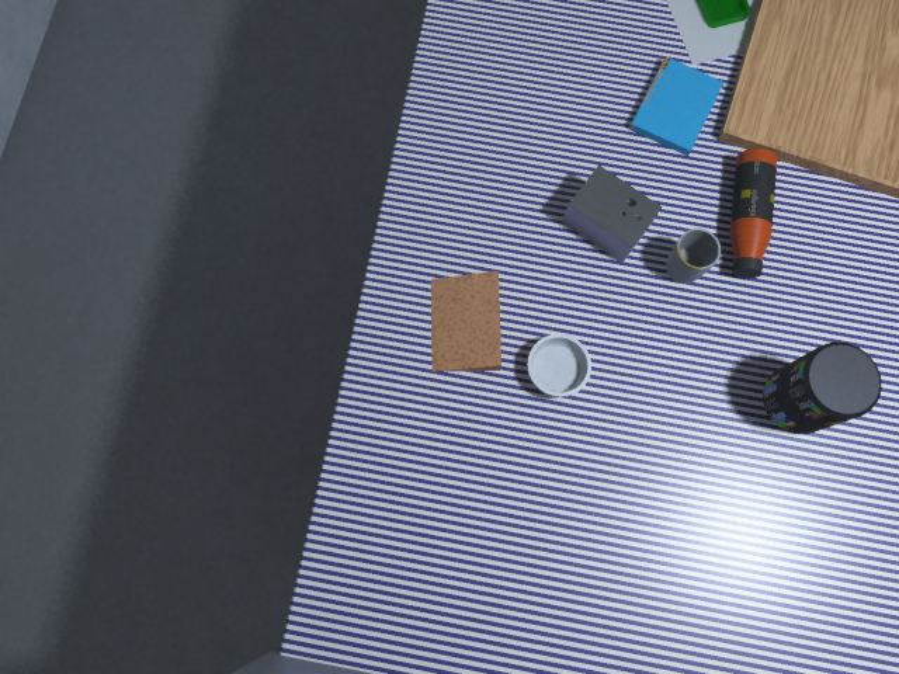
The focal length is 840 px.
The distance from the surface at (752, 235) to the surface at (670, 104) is 0.186 m.
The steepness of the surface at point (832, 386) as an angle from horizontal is 0 deg.
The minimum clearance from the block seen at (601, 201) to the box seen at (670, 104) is 0.083 m.
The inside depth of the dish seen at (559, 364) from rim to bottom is 0.018 m.
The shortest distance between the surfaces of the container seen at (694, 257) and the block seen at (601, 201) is 0.034 m.
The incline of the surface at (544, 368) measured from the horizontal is 0 deg.
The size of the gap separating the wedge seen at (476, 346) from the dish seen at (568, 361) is 0.028 m.
